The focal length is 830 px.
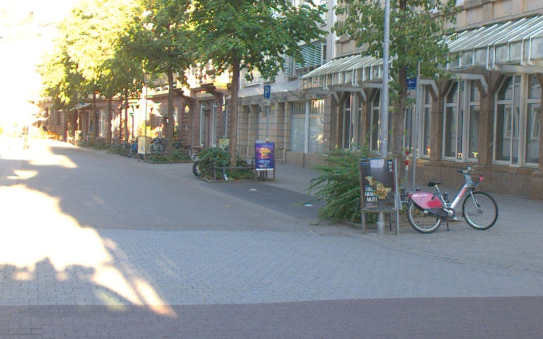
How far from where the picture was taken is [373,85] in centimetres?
2747

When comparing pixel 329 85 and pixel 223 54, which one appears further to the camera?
pixel 329 85

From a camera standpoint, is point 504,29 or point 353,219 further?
point 504,29

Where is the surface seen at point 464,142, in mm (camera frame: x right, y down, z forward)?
(5525, -755, 23571)

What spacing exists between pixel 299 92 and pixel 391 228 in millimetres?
24186

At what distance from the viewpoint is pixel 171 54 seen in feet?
139

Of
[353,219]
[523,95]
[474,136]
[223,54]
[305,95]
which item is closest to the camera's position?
[353,219]

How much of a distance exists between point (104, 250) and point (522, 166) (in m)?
12.9

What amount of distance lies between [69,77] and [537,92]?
53308 millimetres

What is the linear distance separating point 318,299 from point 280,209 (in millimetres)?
10629

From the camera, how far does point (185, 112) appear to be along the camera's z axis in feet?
200

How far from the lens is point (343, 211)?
16.5 m

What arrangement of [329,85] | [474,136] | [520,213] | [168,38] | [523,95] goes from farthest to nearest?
1. [168,38]
2. [329,85]
3. [474,136]
4. [523,95]
5. [520,213]

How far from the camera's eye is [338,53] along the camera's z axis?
3365 cm

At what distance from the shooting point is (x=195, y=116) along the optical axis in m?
58.4

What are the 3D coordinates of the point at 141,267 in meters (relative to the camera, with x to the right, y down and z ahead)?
(-1.52, 1.09, 9.81)

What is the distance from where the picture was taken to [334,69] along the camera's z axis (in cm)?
3018

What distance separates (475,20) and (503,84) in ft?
7.09

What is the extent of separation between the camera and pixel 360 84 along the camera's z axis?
89.9 feet

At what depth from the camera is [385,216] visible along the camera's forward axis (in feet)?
47.1

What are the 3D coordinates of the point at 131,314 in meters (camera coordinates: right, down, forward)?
(-1.20, 1.18, 7.19)

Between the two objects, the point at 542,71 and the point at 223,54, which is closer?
the point at 542,71

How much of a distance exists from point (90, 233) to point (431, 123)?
15.6 m
